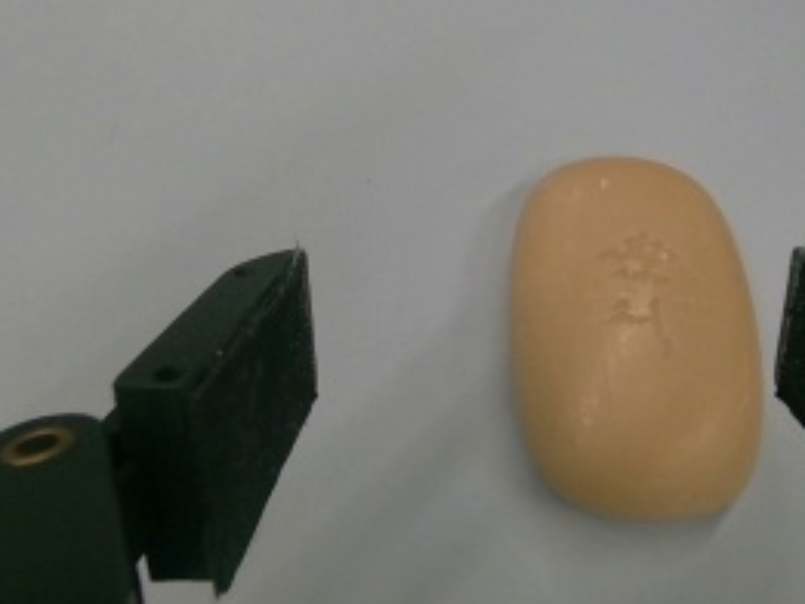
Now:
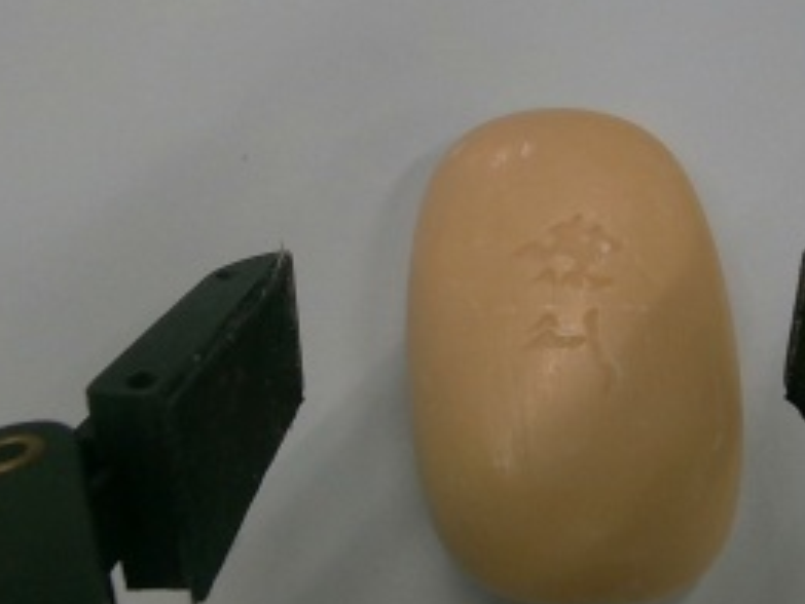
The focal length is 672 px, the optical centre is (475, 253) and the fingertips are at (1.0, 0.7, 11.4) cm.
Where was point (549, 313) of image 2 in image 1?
[624, 299]
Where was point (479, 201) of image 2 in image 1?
[569, 218]
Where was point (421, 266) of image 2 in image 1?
[521, 263]
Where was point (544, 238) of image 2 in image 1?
[619, 247]
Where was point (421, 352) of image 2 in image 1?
[523, 324]
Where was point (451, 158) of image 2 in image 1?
[543, 188]
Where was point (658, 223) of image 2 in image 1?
[702, 241]
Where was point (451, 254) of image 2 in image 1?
[548, 254]
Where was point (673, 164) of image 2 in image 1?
[712, 202]
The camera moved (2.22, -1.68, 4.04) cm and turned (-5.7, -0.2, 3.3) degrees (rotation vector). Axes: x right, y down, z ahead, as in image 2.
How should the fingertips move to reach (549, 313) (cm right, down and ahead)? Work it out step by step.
Same point in image 1: (624, 299)
Lens distortion: small
With the camera's turn undone = (624, 299) rotated by (5.7, 0.2, -3.3) degrees = (627, 223)
Shift in y = 223 - 313 = -90 px
Pixels from centre = 223 - 253 = -30 px
Depth = (focal length * move down - pixels from centre * move ahead) / shift = (672 * (-1.68) - (-30) * 4.04) / (-90) = (-1128.96 - (-121.2)) / (-90) = -1007.76 / (-90) = 11.2 cm
Right of the camera = (x - centre x) * depth / focal length = (549 - 475) * 11.2 / 672 = 1.2 cm
Down from the camera = (y - centre y) * depth / focal length = (313 - 253) * 11.2 / 672 = 1.0 cm
From the fingertips = (right, down, depth) - fingertips = (1.2, 1.0, 11.2) - (1.0, 0.7, 11.4) = (0.2, 0.3, -0.2) cm
Between the fingers? yes
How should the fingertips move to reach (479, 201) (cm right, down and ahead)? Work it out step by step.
Same point in image 1: (569, 218)
Lens distortion: small
With the camera's turn undone = (569, 218) rotated by (5.7, 0.2, -3.3) degrees = (568, 145)
Shift in x = 568 - 479 = 89 px
Pixels from centre = 568 - 475 = 93 px
Depth = (focal length * move right - pixels from centre * move ahead) / shift = (672 * 2.22 - 93 * 4.04) / 89 = (1491.84 - 375.72) / 89 = 1116.12 / 89 = 12.5 cm
Right of the camera = (x - centre x) * depth / focal length = (479 - 475) * 12.5 / 672 = 0.1 cm
Down from the camera = (y - centre y) * depth / focal length = (201 - 253) * 12.5 / 672 = -1.0 cm
From the fingertips = (right, down, depth) - fingertips = (0.1, -1.0, 12.5) - (1.0, 0.7, 11.4) = (-0.9, -1.7, 1.1) cm
Between the fingers? no
